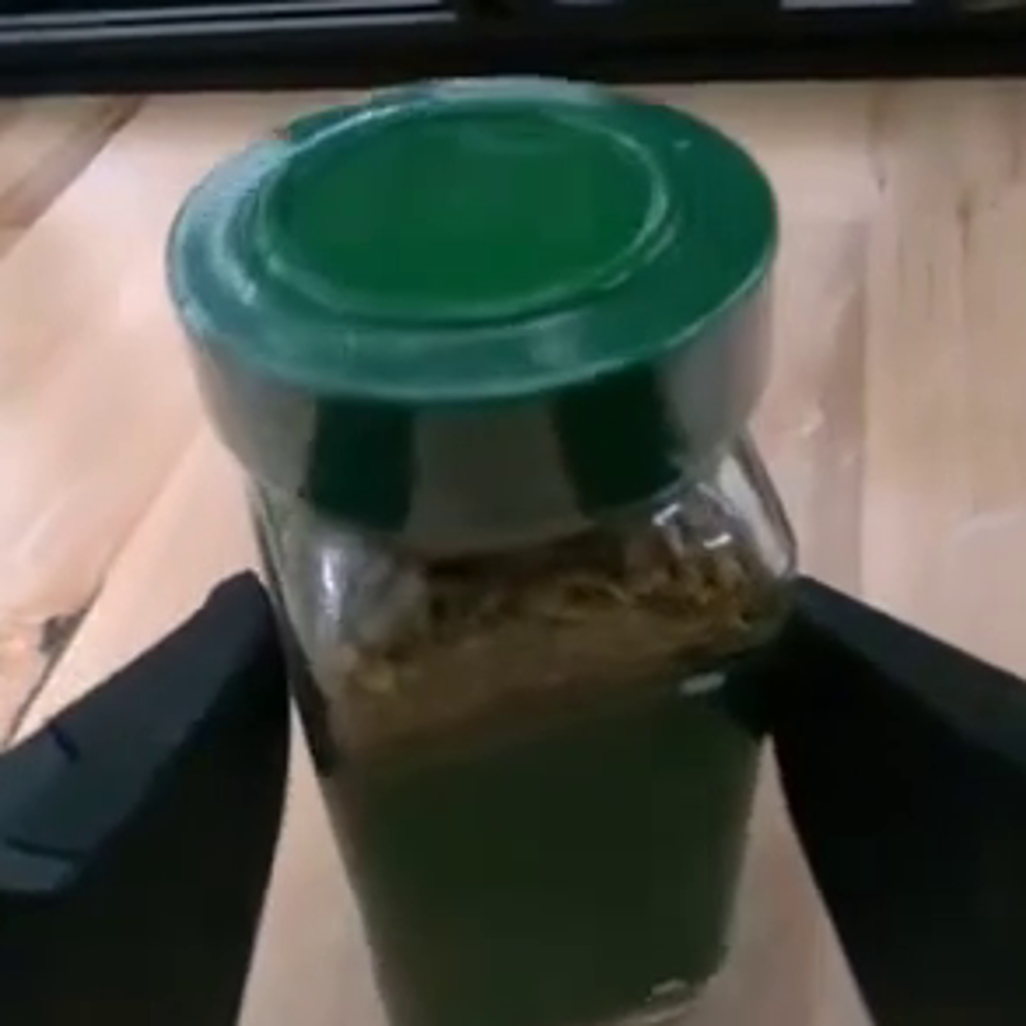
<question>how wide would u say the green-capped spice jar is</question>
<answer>41 mm</answer>
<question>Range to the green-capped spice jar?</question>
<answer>79 mm</answer>
